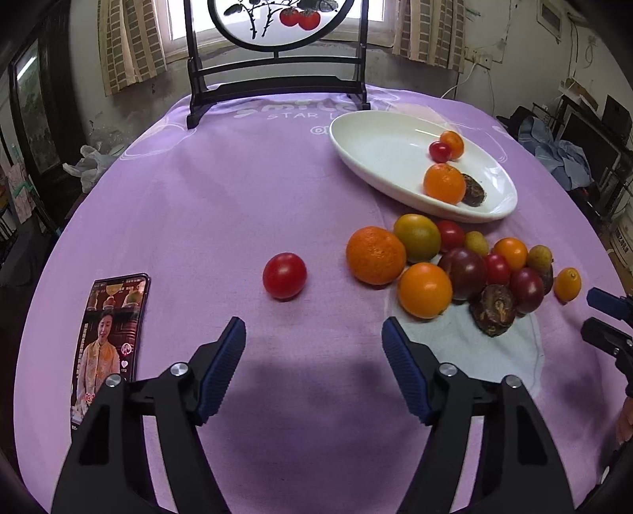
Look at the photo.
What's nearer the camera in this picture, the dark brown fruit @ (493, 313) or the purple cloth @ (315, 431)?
the purple cloth
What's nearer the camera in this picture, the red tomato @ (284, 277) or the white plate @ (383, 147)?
the red tomato
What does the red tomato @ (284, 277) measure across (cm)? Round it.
roughly 3 centimetres
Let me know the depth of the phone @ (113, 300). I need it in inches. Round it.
roughly 6 inches
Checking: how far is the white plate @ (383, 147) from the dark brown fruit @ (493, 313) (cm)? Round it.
roughly 25 centimetres
